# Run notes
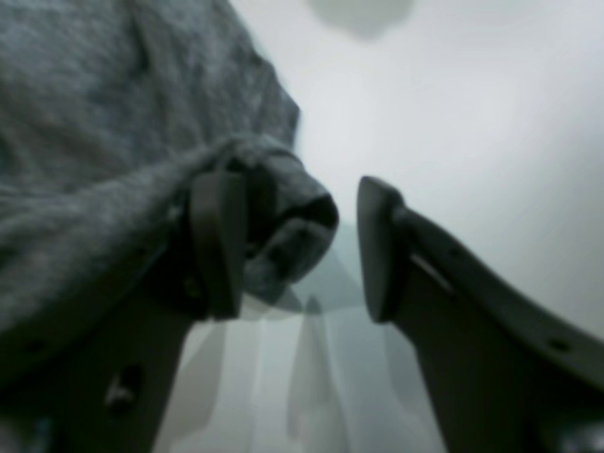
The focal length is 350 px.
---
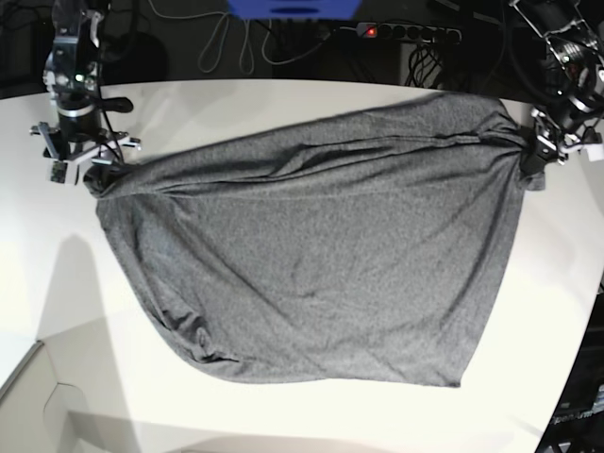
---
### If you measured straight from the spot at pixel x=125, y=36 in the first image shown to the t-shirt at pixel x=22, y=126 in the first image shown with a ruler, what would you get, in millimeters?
58

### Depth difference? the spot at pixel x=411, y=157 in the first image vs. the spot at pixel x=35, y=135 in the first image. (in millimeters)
33

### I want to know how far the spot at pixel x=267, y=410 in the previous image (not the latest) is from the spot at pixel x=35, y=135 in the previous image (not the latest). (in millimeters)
144

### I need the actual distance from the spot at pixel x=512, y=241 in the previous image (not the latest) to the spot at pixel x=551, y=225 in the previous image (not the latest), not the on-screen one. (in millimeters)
25

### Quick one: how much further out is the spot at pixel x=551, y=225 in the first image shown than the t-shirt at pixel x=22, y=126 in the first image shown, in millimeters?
30

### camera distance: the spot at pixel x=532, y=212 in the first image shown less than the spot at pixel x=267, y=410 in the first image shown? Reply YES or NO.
NO.

